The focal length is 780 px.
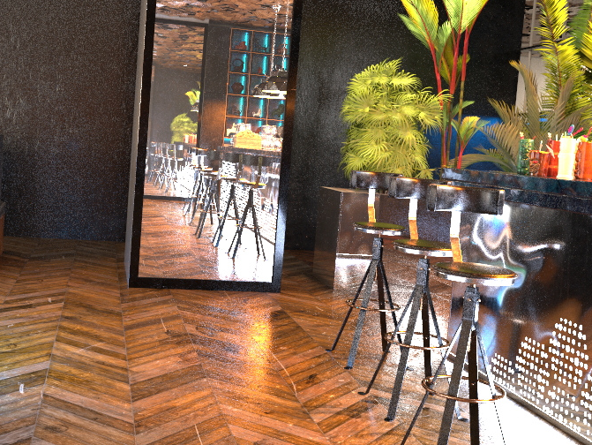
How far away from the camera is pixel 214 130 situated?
6324 millimetres

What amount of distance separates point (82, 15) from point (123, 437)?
6480 mm

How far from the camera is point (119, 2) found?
8644mm

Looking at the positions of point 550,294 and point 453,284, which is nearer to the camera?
point 550,294

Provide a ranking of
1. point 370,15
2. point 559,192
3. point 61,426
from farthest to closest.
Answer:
point 370,15
point 559,192
point 61,426

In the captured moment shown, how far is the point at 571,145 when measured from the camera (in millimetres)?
4002

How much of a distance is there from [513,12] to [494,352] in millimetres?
6598

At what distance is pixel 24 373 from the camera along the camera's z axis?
3861mm

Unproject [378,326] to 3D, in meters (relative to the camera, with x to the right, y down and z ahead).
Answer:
(0.58, 0.74, 5.61)

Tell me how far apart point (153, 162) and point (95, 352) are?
7.37ft

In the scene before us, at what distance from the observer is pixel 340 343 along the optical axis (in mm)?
5004

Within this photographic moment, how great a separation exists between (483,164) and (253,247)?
14.6 ft

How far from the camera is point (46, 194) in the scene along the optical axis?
868 cm

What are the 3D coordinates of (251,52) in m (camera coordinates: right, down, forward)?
(-0.37, -1.38, 6.32)

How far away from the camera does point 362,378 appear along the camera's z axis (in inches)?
169

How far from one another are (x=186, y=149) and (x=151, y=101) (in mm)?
470

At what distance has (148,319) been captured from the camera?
5.24 m

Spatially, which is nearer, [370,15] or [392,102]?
[392,102]

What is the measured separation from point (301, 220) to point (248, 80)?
10.9 ft

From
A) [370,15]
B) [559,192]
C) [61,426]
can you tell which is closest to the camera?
[61,426]

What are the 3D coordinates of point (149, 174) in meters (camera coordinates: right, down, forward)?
(-1.17, -0.39, 6.23)

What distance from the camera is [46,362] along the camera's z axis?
408 centimetres

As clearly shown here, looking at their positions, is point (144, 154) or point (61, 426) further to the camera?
point (144, 154)
